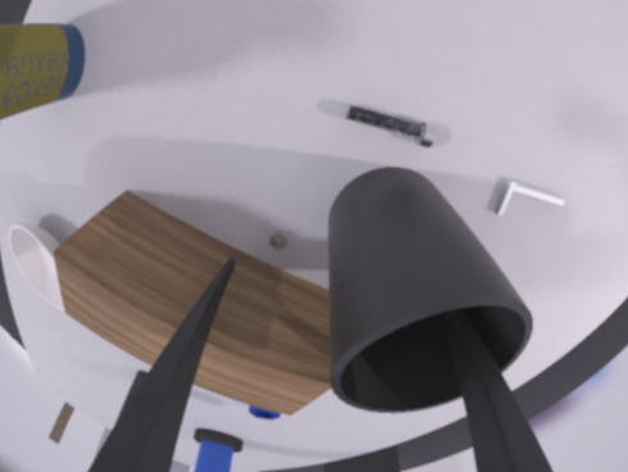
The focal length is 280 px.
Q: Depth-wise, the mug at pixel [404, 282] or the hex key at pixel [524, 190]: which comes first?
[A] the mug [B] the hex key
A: [A] the mug
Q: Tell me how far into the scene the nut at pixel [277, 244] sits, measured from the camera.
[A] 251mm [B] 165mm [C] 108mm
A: [B] 165mm
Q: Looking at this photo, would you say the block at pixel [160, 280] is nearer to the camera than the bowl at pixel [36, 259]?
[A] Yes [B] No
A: [A] Yes
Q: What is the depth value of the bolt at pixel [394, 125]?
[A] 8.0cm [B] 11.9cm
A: [B] 11.9cm
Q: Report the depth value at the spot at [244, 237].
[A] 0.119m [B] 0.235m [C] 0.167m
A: [C] 0.167m
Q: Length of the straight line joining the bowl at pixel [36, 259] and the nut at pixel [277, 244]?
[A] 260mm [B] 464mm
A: [A] 260mm
